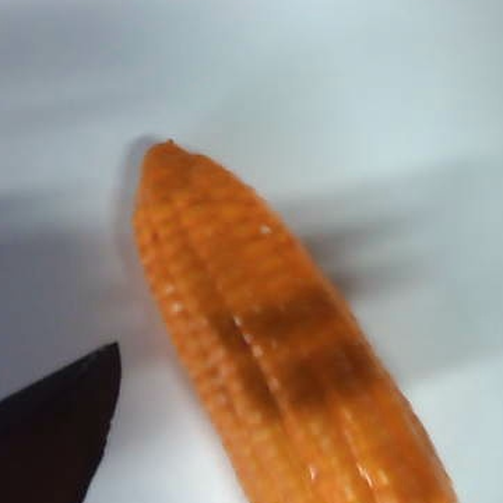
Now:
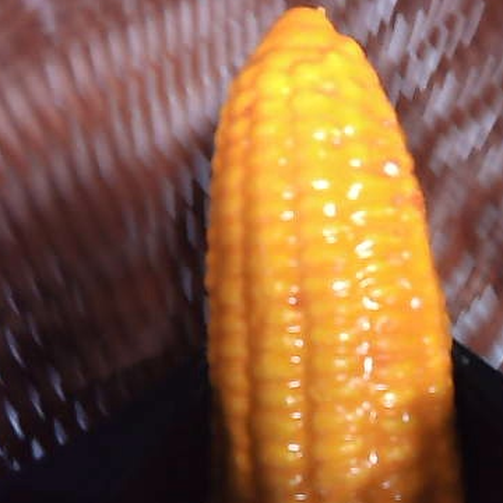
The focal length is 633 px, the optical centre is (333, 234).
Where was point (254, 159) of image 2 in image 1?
moved
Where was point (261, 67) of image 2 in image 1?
moved
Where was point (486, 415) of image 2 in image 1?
on the gripper
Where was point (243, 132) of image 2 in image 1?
moved
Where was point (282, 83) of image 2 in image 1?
moved
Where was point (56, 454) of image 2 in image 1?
on the gripper
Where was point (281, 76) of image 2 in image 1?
moved
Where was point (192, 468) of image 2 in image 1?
on the gripper
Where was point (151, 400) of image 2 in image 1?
on the gripper
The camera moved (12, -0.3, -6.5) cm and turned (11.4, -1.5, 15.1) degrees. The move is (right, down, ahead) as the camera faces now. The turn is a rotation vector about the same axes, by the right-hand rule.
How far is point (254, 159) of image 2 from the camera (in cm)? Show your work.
In image 1: it moved, so can't triangulate
Depth by eye ≈ 11.2 cm
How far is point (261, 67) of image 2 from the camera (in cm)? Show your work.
In image 1: it moved, so can't triangulate
Depth by eye ≈ 12.3 cm
